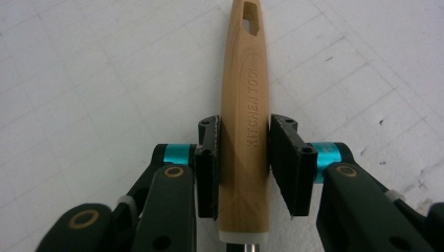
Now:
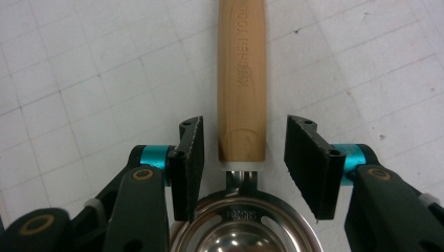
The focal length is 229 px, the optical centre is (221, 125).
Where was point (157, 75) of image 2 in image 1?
[55, 24]
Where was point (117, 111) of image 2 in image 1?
[18, 58]
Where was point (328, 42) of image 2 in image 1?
out of view
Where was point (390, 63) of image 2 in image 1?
out of view
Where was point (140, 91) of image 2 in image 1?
[40, 39]
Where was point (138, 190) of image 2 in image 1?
on the gripper
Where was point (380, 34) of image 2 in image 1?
out of view
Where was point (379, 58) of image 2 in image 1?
out of view
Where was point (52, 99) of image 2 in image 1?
out of view
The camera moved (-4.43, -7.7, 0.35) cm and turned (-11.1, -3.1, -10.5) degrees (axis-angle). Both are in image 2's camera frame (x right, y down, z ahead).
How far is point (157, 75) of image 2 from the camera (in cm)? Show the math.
In image 1: (55, 24)
Lens distortion: small
With the camera's turn undone = (55, 24) rotated by (11.1, 3.1, 10.5) degrees = (81, -61)
Disparity in y = -61 - 75 = -136 px
Pixels from centre = -61 - 125 = -186 px
Depth = (focal length * move down - pixels from centre * move ahead) / disparity = (229 * (-7.7) - (-186) * 0.35) / (-136) = (-1763.3 - (-65.1)) / (-136) = -1698.2 / (-136) = 12.5 cm
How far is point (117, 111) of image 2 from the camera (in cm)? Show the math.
In image 1: (18, 58)
Lens distortion: small
With the camera's turn undone = (18, 58) rotated by (11.1, 3.1, 10.5) degrees = (42, -27)
Disparity in y = -27 - 111 = -138 px
Pixels from centre = -27 - 125 = -152 px
Depth = (focal length * move down - pixels from centre * move ahead) / disparity = (229 * (-7.7) - (-152) * 0.35) / (-138) = (-1763.3 - (-53.2)) / (-138) = -1710.1 / (-138) = 12.4 cm
